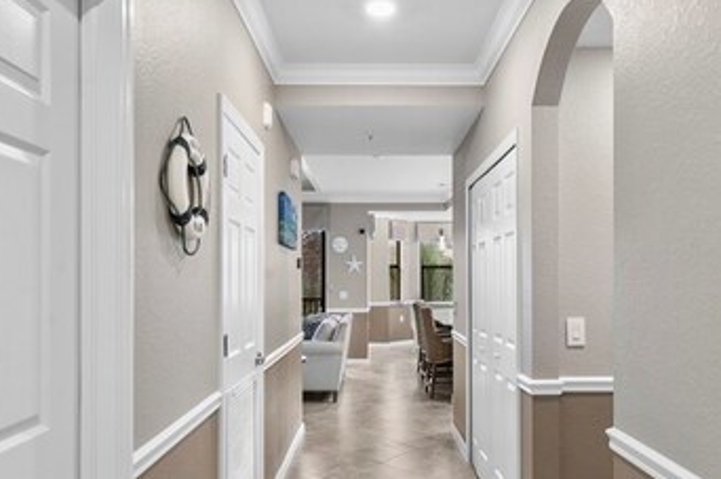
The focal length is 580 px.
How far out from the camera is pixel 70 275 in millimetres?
1326

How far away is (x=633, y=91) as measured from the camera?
1.61 meters

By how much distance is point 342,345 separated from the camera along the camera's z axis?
22.4 ft

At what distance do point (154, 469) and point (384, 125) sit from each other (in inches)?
123

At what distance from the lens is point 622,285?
1.66 m

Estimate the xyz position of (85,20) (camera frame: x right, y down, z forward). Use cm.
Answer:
(-64, -51, 141)

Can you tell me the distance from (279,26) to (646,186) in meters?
2.28

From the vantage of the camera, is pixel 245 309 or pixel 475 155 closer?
pixel 245 309

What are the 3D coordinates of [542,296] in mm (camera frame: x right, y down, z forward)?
(837, 266, 2640)

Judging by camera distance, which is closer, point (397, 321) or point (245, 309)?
point (245, 309)

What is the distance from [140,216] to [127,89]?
0.33 m

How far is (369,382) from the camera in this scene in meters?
7.74

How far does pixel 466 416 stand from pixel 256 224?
88.6 inches

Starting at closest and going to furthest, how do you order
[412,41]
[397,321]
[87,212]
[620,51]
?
[87,212] < [620,51] < [412,41] < [397,321]

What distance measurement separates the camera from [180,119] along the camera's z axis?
190cm

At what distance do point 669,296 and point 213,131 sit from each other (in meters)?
1.69

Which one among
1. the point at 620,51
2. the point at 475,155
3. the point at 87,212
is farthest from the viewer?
the point at 475,155

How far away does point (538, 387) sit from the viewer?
2.61m

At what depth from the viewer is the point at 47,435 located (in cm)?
123

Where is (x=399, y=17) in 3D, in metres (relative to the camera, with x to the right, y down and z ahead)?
(0.21, -1.13, 3.07)

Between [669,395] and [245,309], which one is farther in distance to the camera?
[245,309]

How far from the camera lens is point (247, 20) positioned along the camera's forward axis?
290 cm

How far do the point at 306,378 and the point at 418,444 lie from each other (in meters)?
2.05
